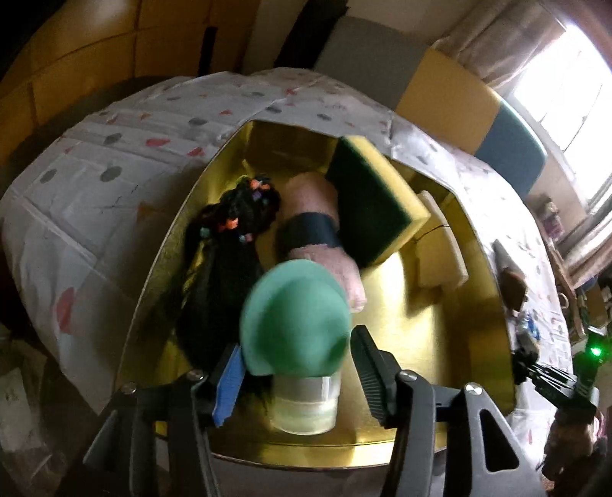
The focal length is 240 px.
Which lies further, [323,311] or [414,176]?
[414,176]

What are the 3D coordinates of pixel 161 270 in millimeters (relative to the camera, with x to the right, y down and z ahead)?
(-76, 2, 113)

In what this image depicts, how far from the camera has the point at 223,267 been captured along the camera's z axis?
140 mm

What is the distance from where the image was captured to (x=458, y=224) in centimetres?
24.2

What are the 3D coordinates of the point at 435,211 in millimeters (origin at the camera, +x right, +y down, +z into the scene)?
(140, -58, 213)

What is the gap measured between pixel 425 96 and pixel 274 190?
905mm

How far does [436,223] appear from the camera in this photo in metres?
0.212

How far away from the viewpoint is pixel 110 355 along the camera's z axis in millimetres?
111

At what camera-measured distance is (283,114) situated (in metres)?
0.346

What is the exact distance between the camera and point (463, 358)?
0.183 m

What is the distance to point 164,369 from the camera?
11.9cm

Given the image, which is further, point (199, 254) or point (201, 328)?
point (199, 254)

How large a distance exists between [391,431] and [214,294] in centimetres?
15.9

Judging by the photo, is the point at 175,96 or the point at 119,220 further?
the point at 175,96

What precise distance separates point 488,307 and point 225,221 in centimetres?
24.9

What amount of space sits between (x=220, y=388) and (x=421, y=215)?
16.3cm

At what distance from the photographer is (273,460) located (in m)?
0.109

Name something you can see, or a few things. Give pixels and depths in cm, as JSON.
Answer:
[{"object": "rolled pink towel", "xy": [317, 229], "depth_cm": 16.3}, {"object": "gold-lined box", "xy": [439, 344], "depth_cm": 18.7}, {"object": "green squeeze bottle", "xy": [296, 325], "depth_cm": 10.2}, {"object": "green-yellow sponge", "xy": [375, 199], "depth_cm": 17.0}]
